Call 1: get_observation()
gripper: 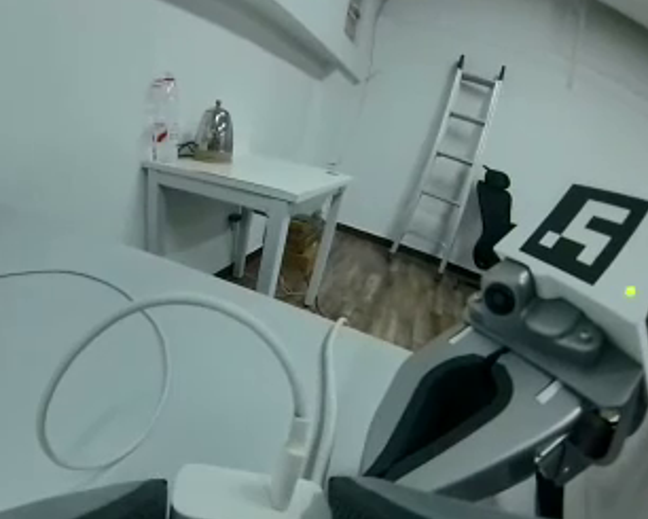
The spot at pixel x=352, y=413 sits 24.4 cm from the camera.
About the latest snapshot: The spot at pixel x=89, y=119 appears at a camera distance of 77.3 cm.
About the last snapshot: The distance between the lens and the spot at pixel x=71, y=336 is 22.9 cm.
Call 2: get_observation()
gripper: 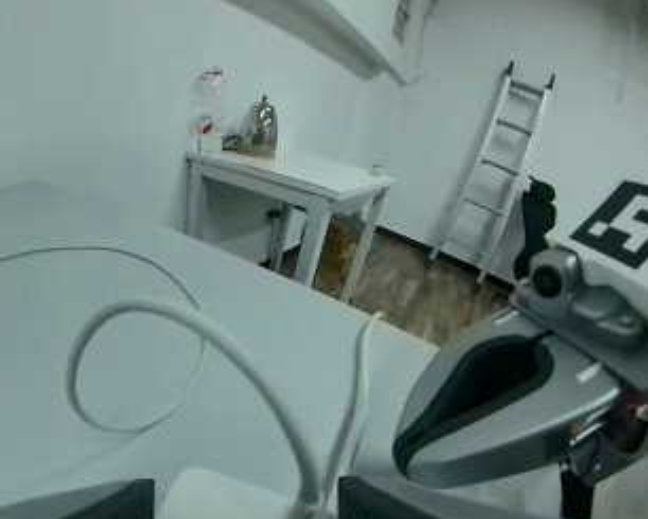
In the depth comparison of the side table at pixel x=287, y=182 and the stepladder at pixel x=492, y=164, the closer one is the side table.
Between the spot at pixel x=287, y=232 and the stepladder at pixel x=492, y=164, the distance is 205.6 cm.
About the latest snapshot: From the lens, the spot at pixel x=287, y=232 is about 204.5 cm away.
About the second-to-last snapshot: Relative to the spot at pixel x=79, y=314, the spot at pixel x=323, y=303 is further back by 169.7 cm.
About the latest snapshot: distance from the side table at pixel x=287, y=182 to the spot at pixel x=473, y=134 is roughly 258.2 cm
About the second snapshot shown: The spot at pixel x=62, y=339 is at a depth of 20.8 cm.
